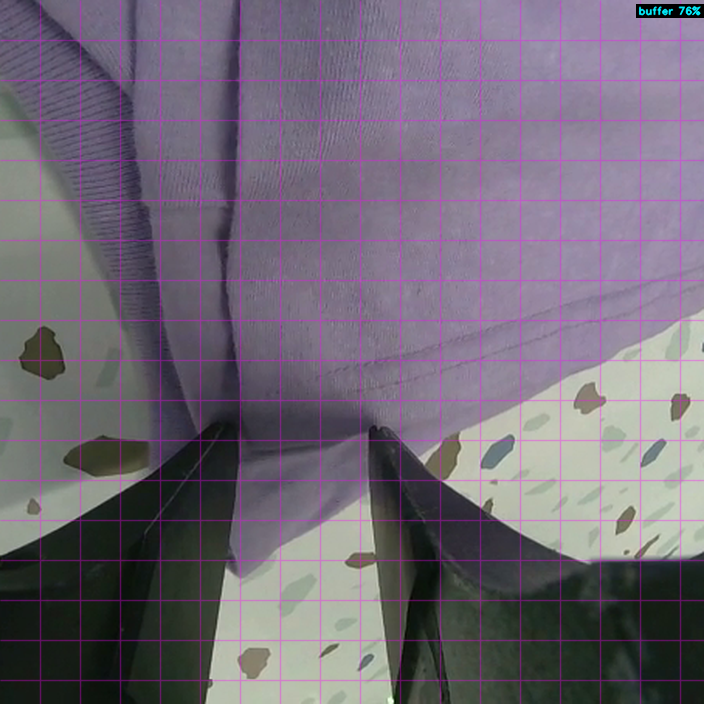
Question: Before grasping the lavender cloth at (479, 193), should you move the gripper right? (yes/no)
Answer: Yes

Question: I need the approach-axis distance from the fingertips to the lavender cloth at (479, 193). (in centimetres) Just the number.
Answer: 3.3

